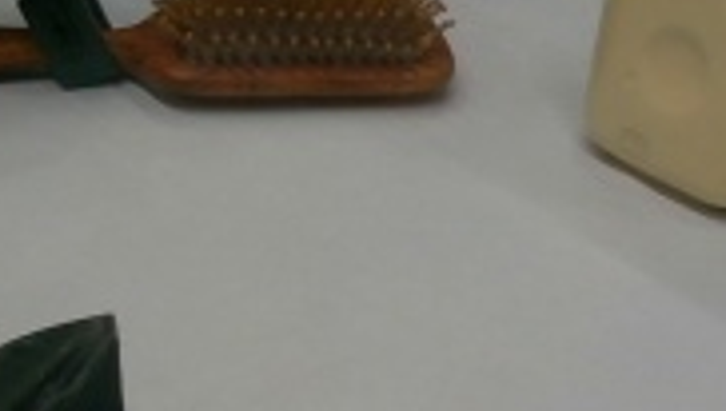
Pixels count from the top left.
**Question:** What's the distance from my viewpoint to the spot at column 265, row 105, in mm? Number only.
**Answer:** 364

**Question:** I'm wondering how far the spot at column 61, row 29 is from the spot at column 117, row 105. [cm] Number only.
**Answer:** 3

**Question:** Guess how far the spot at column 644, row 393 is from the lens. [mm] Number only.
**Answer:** 230

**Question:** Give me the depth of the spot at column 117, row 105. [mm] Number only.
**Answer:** 357

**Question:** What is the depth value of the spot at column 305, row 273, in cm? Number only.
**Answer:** 27

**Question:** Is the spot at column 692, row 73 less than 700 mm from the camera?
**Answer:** yes

